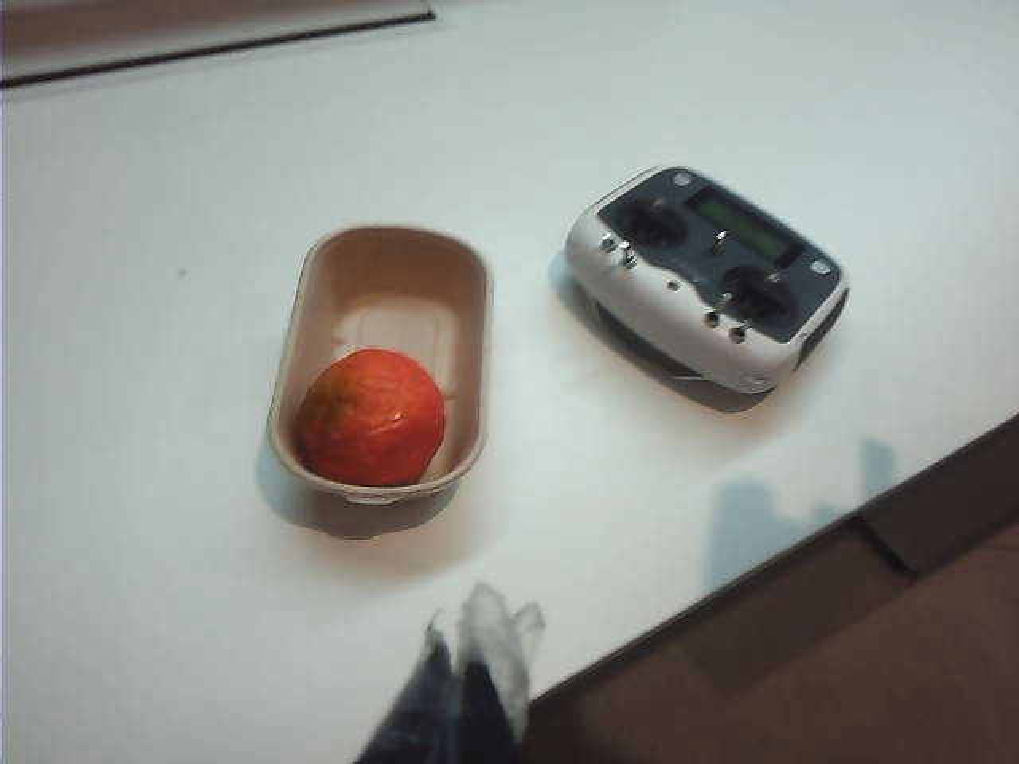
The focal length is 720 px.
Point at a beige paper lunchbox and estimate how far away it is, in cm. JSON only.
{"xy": [408, 290], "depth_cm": 48.3}
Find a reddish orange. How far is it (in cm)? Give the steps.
Pixel: (373, 409)
Edges: (296, 417), (445, 417)
Size in the image = 445 − 296 = 149 px
Real size ≈ 7.6 cm
Distance from the camera = focal length × real size ÷ size in the image = 720 × 7.6 ÷ 149 = 36.7 cm
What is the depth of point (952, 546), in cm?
132.5
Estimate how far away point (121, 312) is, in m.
0.450
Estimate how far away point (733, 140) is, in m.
0.651
